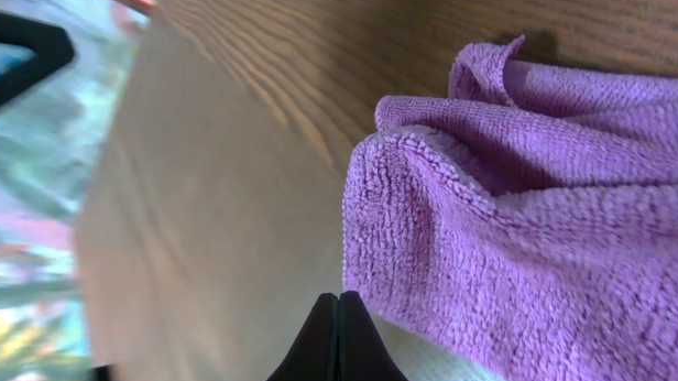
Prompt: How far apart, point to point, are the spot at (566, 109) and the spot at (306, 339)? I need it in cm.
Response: 12.9 centimetres.

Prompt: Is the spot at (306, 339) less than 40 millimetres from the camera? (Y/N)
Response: N.

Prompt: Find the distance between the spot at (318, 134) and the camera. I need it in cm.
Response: 25.0 centimetres.

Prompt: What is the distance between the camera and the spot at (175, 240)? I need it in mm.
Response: 369 millimetres.

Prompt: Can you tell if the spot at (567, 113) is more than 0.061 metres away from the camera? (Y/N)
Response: Y.

